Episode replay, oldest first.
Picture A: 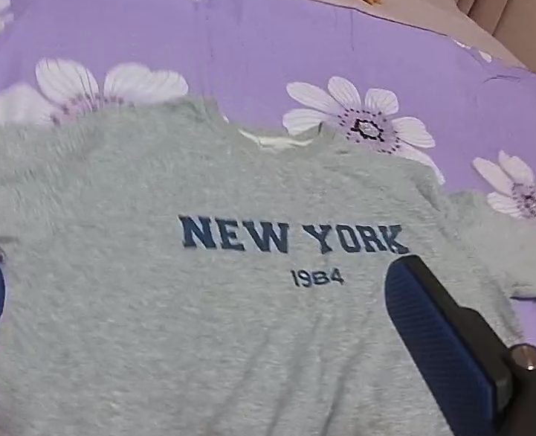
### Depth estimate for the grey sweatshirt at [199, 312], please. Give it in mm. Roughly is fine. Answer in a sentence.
I'd estimate 298 mm.

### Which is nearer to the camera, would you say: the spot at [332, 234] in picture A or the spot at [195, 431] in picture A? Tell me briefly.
The spot at [195, 431] in picture A, it seems.

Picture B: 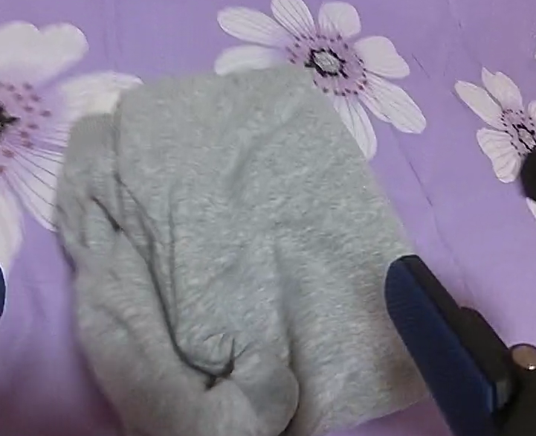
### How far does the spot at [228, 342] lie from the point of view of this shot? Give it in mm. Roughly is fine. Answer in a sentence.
The depth is 205 mm.

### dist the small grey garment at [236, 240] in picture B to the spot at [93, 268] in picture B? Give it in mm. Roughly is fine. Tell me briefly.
73 mm

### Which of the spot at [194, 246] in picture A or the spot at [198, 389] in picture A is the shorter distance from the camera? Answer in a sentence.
The closer one is the spot at [198, 389] in picture A.

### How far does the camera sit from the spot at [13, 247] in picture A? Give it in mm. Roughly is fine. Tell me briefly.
Looks like 248 mm.

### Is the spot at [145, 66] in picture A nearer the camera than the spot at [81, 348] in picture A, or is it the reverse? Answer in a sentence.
The spot at [81, 348] in picture A is closest.

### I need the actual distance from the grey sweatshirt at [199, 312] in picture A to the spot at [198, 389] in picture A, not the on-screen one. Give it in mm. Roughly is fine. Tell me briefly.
57 mm or so.

